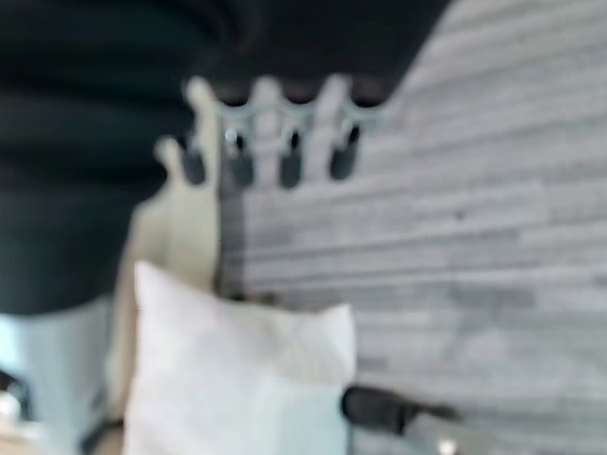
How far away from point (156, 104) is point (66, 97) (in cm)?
1.7

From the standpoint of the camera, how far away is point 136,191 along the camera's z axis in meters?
0.079

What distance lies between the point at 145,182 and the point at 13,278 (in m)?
0.040

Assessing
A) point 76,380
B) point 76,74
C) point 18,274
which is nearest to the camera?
point 76,74

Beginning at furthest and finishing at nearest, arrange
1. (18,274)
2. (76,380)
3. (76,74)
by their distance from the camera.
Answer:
(76,380), (18,274), (76,74)

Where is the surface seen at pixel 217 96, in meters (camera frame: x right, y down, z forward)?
(-0.026, -0.040, 0.103)

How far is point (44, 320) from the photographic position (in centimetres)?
8.8

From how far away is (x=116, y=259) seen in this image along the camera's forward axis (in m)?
0.093

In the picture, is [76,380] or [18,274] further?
[76,380]

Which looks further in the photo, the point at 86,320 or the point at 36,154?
the point at 86,320

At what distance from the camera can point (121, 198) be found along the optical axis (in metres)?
0.078

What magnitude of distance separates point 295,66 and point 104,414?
0.187 metres

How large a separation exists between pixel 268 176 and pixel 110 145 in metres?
0.651

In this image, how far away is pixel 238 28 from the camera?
0.070 metres

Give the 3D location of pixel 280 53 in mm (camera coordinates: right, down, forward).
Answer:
(-5, -40, 79)

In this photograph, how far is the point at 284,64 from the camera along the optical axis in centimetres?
8.2

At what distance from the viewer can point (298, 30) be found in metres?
0.074

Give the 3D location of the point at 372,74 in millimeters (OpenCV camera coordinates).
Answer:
(17, -38, 89)

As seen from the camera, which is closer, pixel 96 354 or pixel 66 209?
pixel 66 209

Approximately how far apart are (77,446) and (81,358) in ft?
0.299

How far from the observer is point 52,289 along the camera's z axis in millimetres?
83

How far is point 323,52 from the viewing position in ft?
0.264
